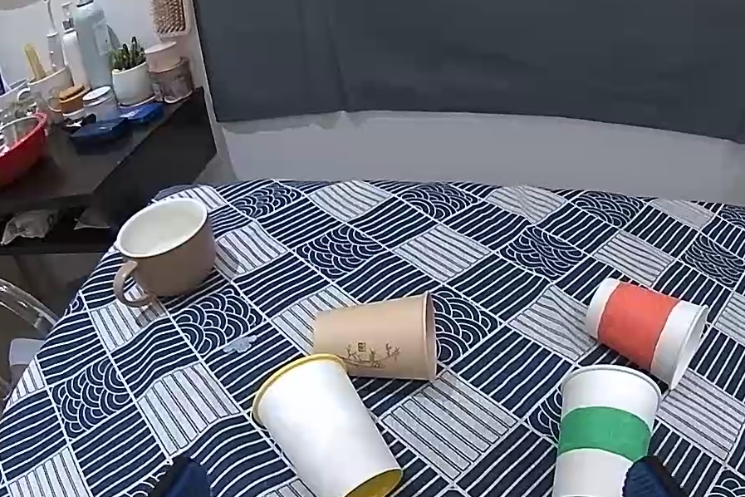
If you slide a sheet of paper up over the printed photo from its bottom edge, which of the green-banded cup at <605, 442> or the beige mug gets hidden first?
the green-banded cup
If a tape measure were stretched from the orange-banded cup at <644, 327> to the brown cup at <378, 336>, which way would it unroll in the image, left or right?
left
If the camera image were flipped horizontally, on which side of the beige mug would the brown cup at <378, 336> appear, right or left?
left
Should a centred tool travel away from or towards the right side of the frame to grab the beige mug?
away from
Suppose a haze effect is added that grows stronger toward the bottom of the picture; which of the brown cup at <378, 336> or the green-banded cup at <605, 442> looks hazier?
the green-banded cup
